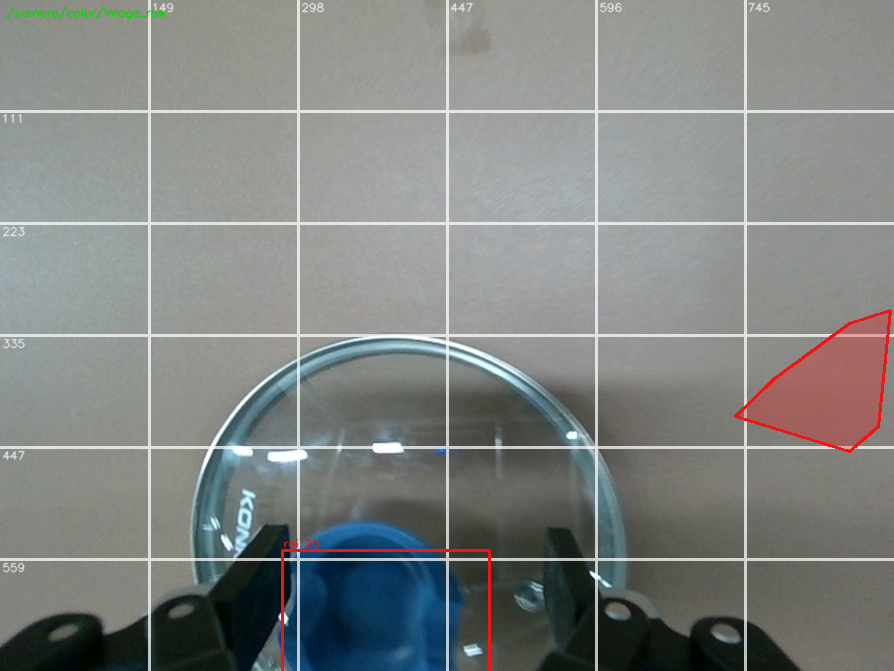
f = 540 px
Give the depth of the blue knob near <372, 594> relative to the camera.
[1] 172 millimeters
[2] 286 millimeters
1
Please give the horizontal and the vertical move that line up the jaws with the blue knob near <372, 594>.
15 millimeters left and 19 millimeters down
